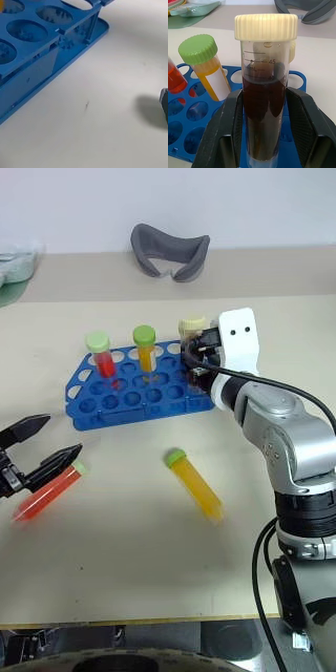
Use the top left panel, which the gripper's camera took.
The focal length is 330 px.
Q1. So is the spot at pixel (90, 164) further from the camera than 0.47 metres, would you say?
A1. nope

